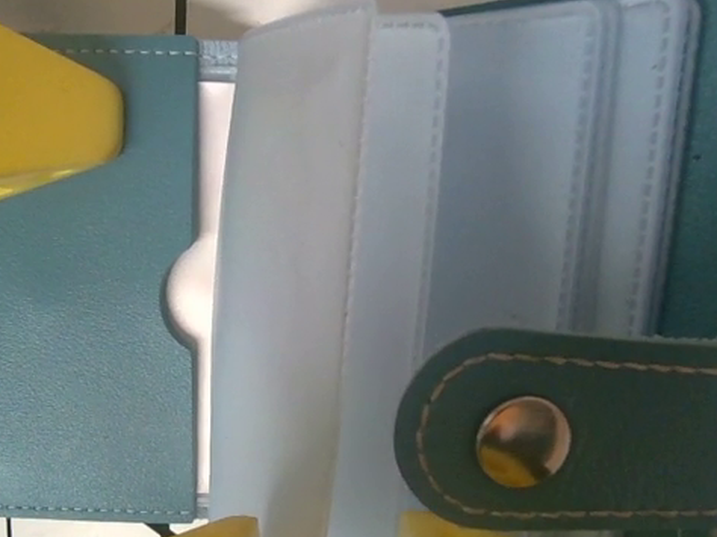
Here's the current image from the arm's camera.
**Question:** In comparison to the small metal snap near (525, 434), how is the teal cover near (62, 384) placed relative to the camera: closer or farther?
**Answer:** farther

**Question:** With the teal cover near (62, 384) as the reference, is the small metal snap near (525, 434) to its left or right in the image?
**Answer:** right

